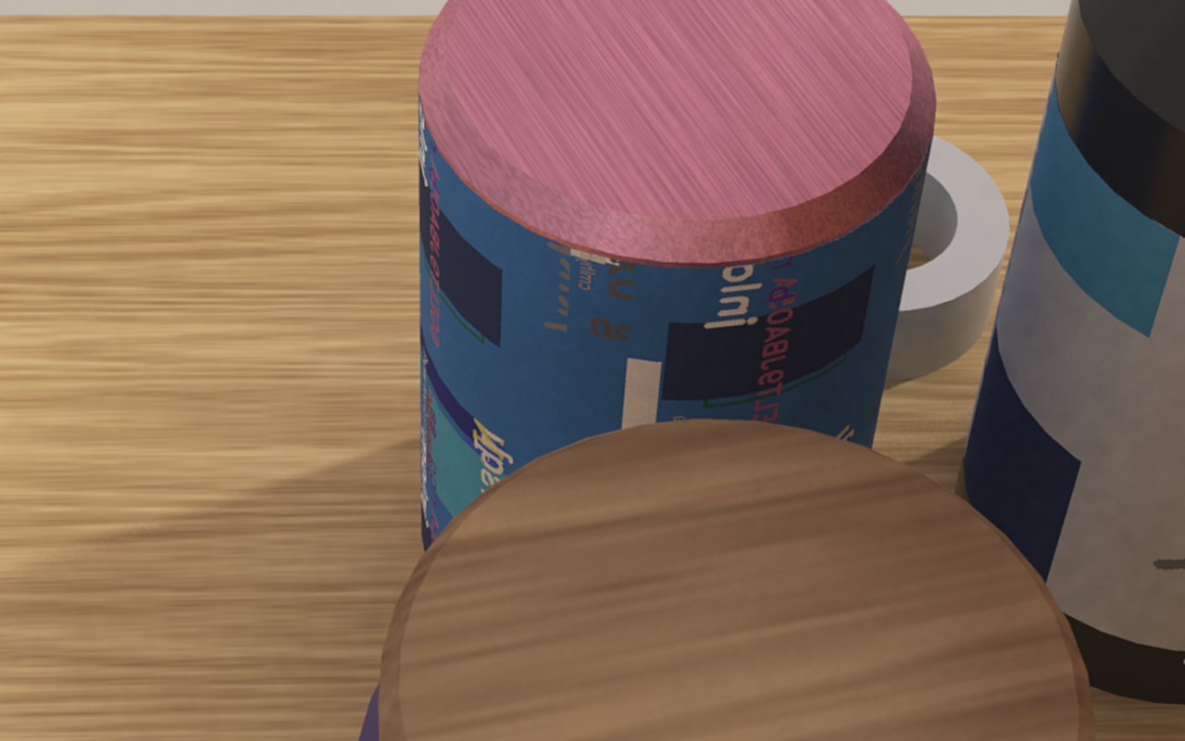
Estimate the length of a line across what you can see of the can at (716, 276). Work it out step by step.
Actual size: about 7.1 cm
Edges: (419, 276), (904, 276)
Apparent size = 904 - 419 = 485 px
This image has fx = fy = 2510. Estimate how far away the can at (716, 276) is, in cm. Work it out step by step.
Depth = focal length * actual size / apparent size = 2510 * 7.1 / 485 = 36.7 cm
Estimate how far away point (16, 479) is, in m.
0.441
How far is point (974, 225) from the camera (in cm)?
46.7
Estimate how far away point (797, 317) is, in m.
0.348
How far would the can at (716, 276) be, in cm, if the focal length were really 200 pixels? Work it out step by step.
Depth = focal length * actual size / apparent size = 200 * 7.1 / 485 = 2.9 cm
